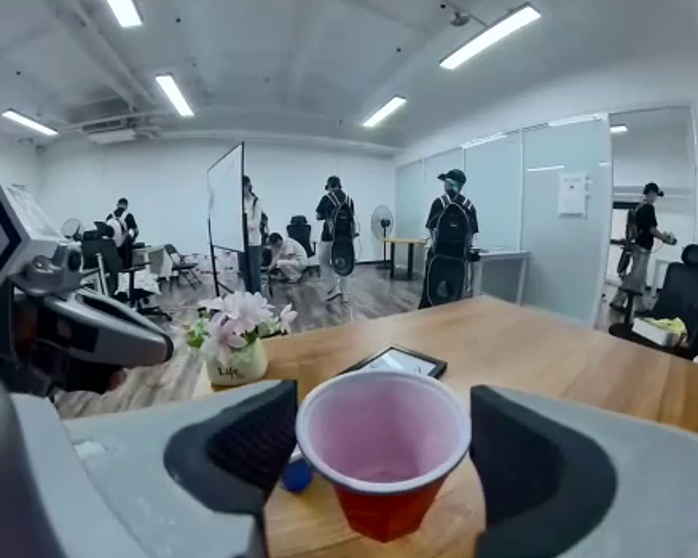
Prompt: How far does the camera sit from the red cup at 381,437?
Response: 0.11 m

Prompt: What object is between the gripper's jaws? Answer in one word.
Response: Cup

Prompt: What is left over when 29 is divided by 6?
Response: The remainder is 5.

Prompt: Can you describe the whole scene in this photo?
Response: A gripper is at work over a wooden table in a bright office-like room with white walls and ceiling lights. Several people are in the background, some wearing caps and backpacks, among chairs, a standing board and a fan. Glass partitions run along the right side.

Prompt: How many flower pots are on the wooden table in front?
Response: There is one flower pot on the table.

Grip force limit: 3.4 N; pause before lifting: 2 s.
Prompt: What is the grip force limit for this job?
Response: 3.4 N

